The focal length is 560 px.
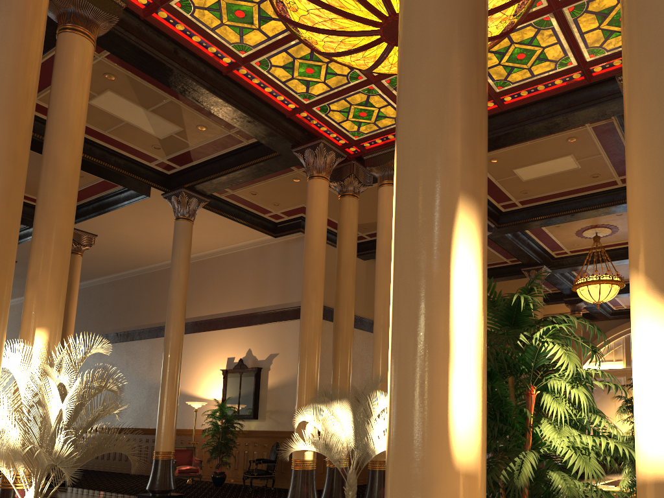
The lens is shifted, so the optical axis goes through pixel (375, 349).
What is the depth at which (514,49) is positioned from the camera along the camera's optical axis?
7.16 metres

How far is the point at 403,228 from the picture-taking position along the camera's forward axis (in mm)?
2002

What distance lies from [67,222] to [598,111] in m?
6.96

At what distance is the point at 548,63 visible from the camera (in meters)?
7.42

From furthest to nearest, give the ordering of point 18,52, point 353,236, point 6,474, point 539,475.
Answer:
point 353,236
point 6,474
point 18,52
point 539,475

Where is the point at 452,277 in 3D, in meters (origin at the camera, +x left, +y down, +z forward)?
(-0.25, -0.24, 1.91)

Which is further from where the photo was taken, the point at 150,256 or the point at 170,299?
the point at 150,256

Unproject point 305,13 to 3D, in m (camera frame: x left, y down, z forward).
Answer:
(0.82, -3.64, 6.11)

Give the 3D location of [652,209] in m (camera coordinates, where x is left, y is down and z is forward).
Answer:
(-0.76, -0.39, 1.56)

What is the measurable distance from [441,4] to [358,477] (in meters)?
13.2

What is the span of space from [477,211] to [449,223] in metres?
0.13

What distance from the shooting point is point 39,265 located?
17.7 feet

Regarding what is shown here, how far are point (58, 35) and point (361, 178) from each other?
4920 millimetres

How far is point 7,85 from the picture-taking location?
175 inches

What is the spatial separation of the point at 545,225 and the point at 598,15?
6020 mm

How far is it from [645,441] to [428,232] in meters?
0.95

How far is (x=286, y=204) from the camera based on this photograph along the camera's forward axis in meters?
12.3

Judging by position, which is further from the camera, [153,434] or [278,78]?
[153,434]

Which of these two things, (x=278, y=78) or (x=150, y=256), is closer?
(x=278, y=78)

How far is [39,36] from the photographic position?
4660mm

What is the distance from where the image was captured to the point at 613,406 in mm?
21997

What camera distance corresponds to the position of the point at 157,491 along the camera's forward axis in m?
10.1

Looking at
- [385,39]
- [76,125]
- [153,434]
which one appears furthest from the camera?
[153,434]
